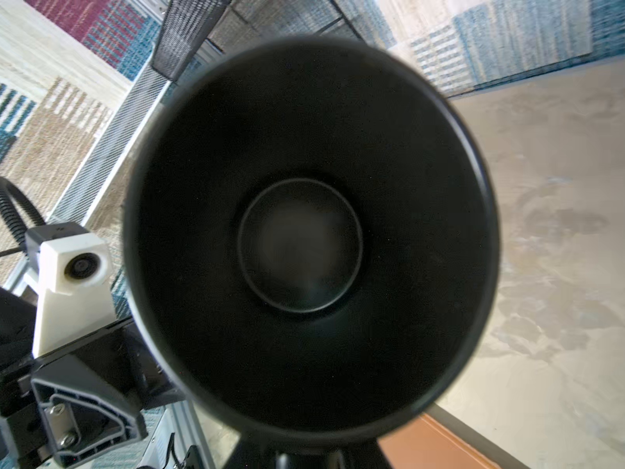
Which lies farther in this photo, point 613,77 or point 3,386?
point 613,77

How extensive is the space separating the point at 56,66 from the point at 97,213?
27.5 centimetres

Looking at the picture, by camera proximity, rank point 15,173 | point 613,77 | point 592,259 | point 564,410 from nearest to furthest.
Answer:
point 564,410 < point 592,259 < point 613,77 < point 15,173

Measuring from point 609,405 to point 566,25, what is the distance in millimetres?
375

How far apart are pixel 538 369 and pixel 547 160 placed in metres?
0.212

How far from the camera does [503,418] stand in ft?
0.812

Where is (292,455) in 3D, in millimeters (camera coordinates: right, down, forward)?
(-4, 45, 58)

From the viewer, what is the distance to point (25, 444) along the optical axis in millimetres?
163

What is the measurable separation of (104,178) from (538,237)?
2.395 ft

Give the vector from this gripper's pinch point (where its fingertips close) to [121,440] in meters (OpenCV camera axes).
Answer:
(-0.111, 0.066, 0.061)

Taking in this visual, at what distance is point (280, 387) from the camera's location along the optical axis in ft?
0.243

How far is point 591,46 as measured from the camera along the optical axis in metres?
0.322

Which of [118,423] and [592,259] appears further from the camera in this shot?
[592,259]

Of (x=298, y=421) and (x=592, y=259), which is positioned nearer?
(x=298, y=421)

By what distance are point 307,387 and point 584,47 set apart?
48.6cm

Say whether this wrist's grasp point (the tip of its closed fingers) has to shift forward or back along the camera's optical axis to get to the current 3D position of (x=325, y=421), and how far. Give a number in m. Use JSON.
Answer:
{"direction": "back", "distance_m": 0.033}

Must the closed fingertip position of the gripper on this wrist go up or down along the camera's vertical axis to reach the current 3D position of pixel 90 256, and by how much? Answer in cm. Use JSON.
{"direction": "up", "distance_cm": 3.5}

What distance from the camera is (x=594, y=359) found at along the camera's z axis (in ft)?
0.736

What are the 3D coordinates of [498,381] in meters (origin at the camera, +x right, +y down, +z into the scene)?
(0.178, 0.132, 0.260)

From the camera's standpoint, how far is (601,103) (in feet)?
0.956

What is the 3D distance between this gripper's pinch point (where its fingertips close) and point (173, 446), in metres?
0.681

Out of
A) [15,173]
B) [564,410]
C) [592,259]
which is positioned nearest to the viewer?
[564,410]

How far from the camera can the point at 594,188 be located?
267mm

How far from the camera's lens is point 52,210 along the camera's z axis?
501mm

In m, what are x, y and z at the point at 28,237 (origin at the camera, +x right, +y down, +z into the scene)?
(-0.187, 0.001, 0.168)

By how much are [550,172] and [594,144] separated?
0.042 metres

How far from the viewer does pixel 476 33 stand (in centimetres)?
36.4
